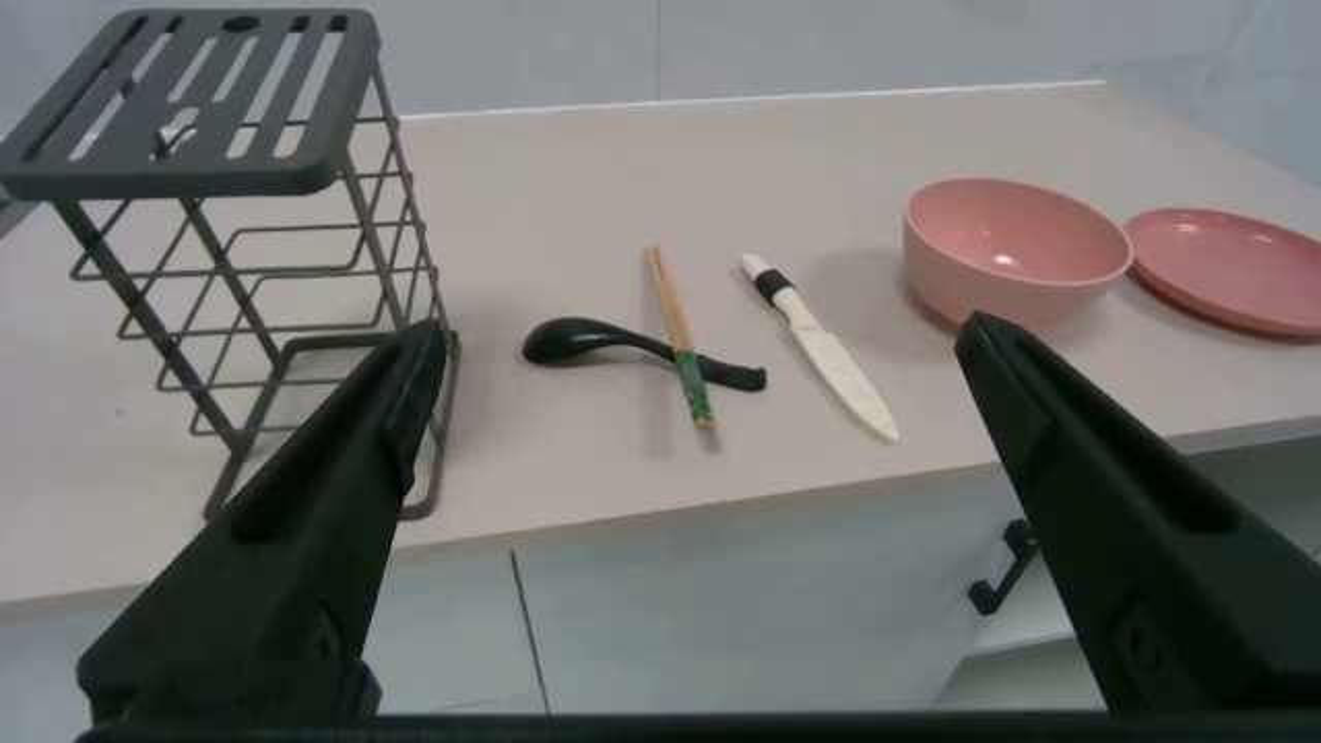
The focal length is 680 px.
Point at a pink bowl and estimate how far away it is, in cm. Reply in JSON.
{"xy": [1016, 254], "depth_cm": 52.9}
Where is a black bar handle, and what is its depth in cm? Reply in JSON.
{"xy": [987, 597], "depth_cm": 53.3}
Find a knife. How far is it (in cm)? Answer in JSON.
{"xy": [832, 362], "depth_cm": 45.5}
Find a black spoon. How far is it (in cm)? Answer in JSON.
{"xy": [566, 337], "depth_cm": 45.2}
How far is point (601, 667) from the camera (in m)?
0.511
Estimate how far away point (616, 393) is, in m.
0.440
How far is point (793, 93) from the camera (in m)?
0.859
